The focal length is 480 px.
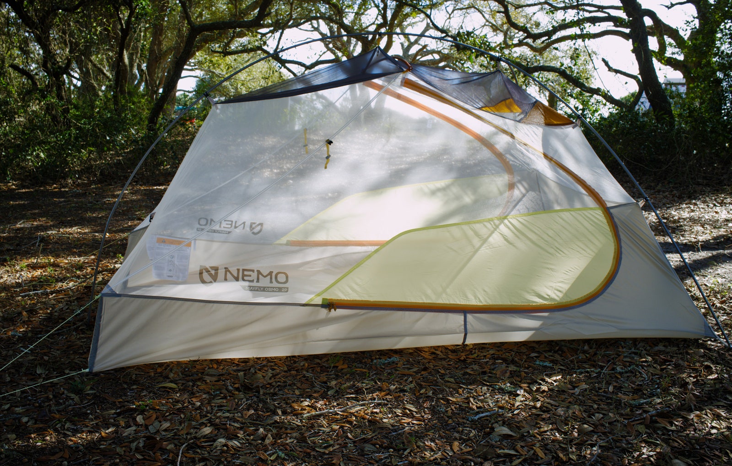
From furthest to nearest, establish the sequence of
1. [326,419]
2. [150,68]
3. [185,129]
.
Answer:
[150,68], [185,129], [326,419]

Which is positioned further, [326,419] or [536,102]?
[536,102]

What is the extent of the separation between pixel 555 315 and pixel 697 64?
6775 millimetres

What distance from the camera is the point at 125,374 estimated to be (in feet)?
8.51

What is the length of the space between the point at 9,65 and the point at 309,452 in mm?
8361

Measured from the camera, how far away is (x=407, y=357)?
9.39ft

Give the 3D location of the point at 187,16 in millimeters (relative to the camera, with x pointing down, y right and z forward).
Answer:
(-3675, -3027, 8141)

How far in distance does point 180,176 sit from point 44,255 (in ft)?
7.95

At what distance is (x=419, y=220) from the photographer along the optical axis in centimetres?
322

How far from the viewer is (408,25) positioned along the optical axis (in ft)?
45.7

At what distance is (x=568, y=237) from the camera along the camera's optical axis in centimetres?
309

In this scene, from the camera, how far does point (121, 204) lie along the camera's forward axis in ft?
21.0

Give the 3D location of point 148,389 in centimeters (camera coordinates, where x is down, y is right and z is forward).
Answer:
(81, -113, 249)

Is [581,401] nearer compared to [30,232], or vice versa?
[581,401]

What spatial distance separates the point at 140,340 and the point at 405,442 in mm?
1524

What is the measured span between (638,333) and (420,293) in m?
1.31

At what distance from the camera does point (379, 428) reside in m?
2.25

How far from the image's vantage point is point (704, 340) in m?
2.90

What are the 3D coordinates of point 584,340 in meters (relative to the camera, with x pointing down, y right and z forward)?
(0.66, 1.36, 2.98)

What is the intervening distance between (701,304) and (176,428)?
343 centimetres

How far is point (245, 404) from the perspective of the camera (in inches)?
94.8

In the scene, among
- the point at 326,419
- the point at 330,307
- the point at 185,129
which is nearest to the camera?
the point at 326,419

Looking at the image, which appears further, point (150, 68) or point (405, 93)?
point (150, 68)
